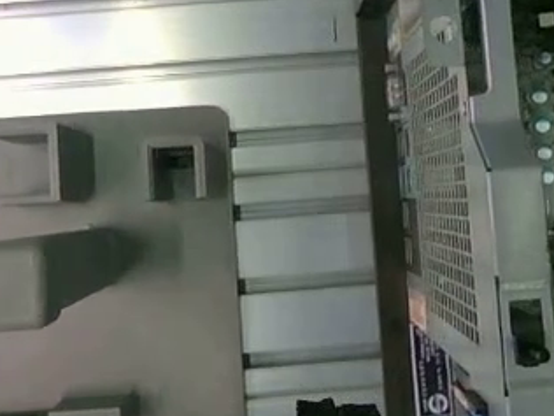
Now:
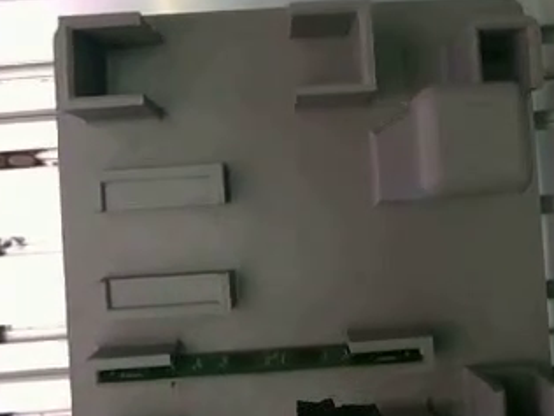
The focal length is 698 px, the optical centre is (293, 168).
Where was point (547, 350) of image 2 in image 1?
[242, 414]
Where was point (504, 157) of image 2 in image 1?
[16, 301]
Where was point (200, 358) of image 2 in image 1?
out of view
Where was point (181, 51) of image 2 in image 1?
out of view
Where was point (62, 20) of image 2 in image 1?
out of view
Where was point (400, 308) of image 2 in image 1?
[111, 378]
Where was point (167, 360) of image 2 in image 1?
out of view
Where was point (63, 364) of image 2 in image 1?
out of view
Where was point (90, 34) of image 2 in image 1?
out of view
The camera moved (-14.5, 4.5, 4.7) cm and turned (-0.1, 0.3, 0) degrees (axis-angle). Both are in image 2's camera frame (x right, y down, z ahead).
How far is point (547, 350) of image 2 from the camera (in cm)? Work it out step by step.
In image 1: (242, 414)
Lens distortion: small
Corrected for the turn = (242, 414) rotated by (0.1, -0.3, 0) degrees = (238, 413)
Shift in x = 238 - 547 = -309 px
Pixels from centre = 238 - 293 = -55 px
Depth = (focal length * move right - pixels from centre * move ahead) / shift = (698 * (-14.5) - (-55) * 4.7) / (-309) = (-10121 - (-258.5)) / (-309) = -9862.5 / (-309) = 31.9 cm
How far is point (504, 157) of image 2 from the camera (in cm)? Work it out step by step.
In image 1: (16, 301)
Lens distortion: small
Corrected for the turn = (16, 301) rotated by (0.1, -0.3, 0) degrees = (12, 300)
Shift in x = 12 - 504 = -492 px
Pixels from centre = 12 - 293 = -281 px
Depth = (focal length * move right - pixels from centre * move ahead) / shift = (698 * (-14.5) - (-281) * 4.7) / (-492) = (-10121 - (-1320.7)) / (-492) = -8800.3 / (-492) = 17.9 cm
